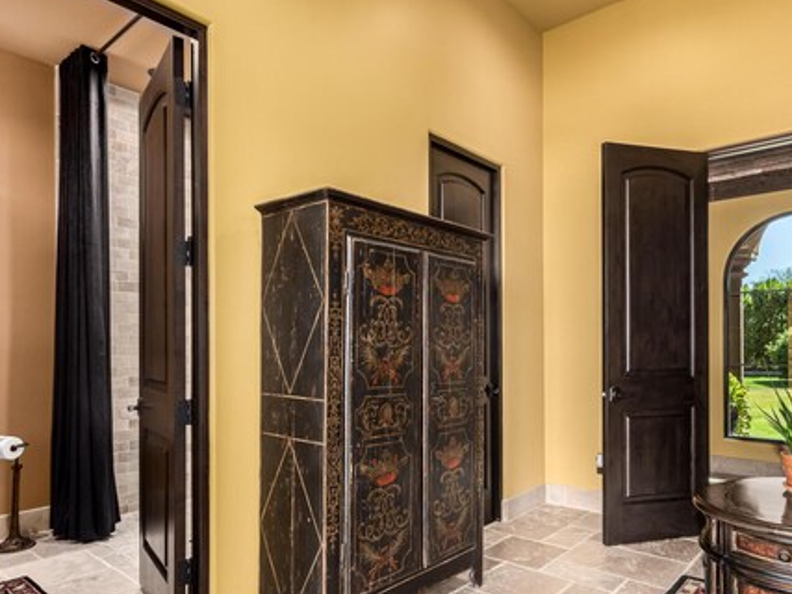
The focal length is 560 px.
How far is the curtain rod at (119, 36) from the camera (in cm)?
367.0
